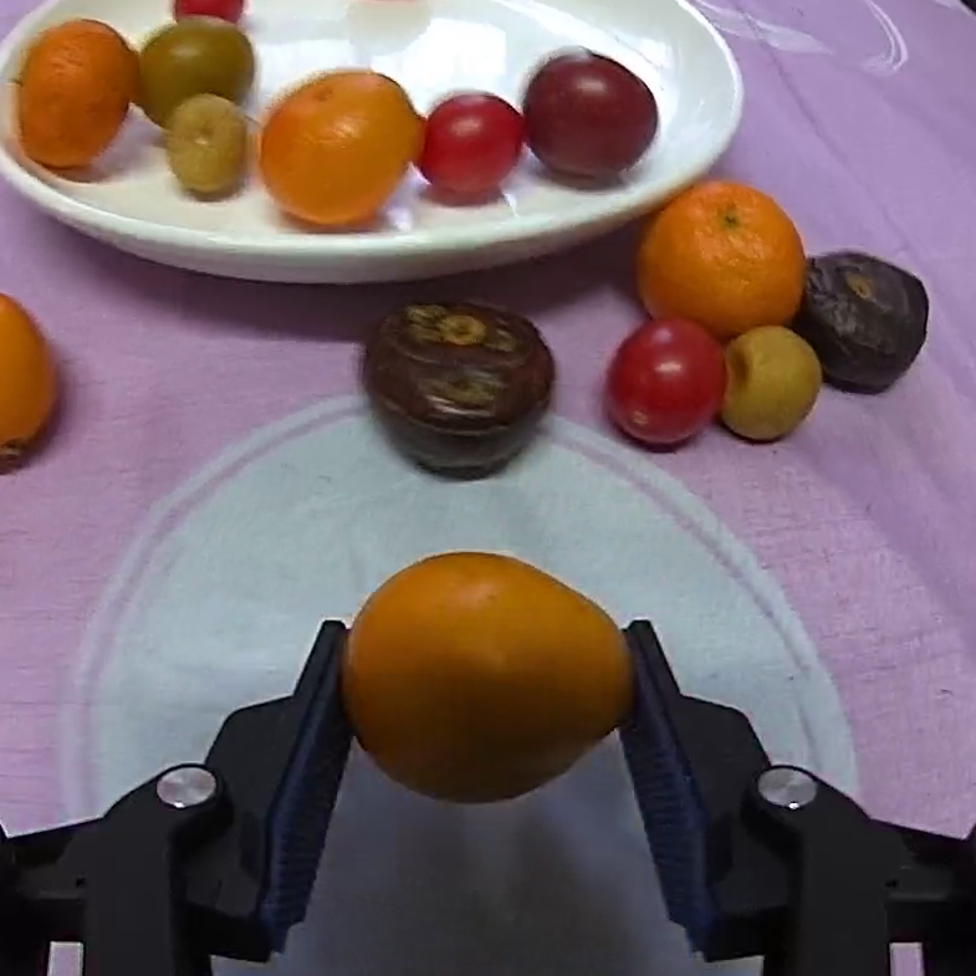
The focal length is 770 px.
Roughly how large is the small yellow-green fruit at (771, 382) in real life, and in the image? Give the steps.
Actual size ≈ 2.8 cm
Edge pixels: (765, 442), (778, 325)
Size in pixels = √((778 - 765)² + (442 - 325)²) = 118 px
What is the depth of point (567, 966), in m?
0.113
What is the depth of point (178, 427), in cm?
16.6
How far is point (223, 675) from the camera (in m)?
0.138
